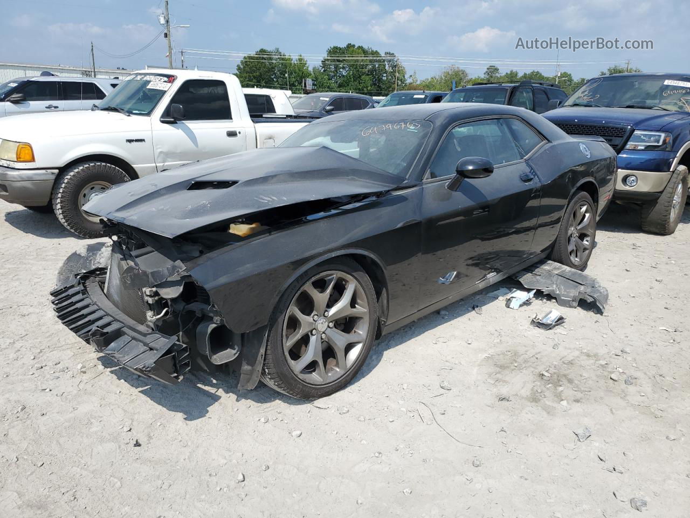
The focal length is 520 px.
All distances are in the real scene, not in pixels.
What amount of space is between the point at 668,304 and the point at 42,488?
4.79 m

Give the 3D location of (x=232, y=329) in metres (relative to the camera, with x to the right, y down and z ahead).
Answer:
(-0.56, 0.35, 2.57)

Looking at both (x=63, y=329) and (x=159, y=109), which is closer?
(x=63, y=329)

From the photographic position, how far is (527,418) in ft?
9.72

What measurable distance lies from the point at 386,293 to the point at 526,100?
356 inches

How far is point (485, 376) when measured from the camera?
3395 millimetres

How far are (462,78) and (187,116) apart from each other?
76.9 metres

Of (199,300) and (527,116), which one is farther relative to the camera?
(527,116)

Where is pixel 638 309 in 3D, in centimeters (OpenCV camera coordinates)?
(251, 43, 444)

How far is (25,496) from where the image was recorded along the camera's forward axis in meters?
2.35

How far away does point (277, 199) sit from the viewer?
2795 mm

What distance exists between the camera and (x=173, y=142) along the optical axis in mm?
6547

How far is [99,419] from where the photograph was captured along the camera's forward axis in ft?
9.52

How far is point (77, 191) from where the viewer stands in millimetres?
5879

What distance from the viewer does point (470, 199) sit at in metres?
3.65

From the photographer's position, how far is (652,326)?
412 cm

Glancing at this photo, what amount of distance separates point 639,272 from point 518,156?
2.14m

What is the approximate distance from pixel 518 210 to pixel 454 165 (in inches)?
29.4

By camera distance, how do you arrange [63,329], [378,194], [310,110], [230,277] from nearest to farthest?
[230,277], [378,194], [63,329], [310,110]

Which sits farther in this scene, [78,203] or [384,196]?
[78,203]

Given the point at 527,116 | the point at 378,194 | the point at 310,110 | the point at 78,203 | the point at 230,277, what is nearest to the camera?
the point at 230,277

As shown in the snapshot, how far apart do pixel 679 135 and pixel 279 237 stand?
5.96 m

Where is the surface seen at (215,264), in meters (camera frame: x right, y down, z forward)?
(-0.64, 0.03, 2.56)
